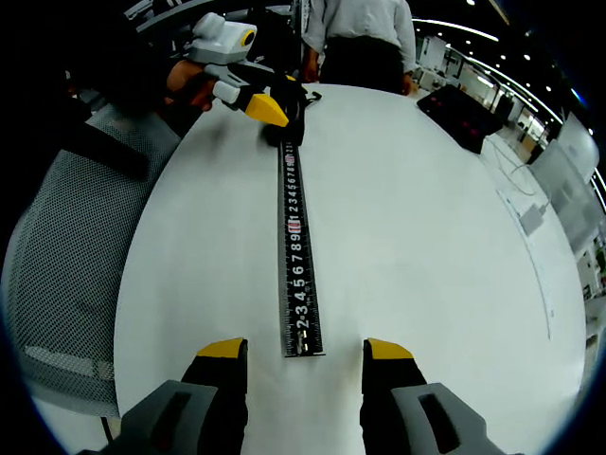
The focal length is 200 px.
Operator: Find the distance between the spot at x=186, y=212 and the camera. (in mm)
Robot: 197 millimeters
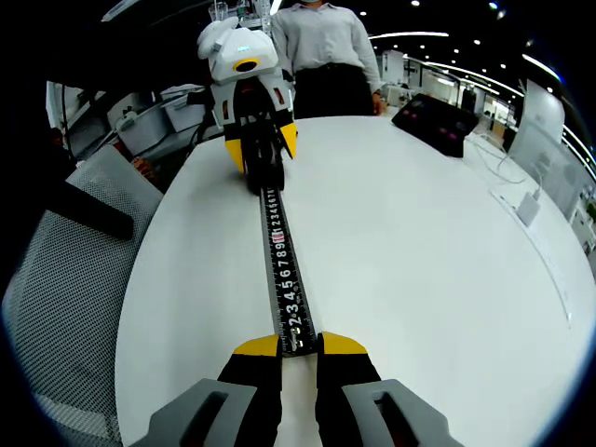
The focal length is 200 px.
Operator: Find the distance between the numbered blade at x=282, y=270 and the camera. (in mm)
Robot: 159 millimeters
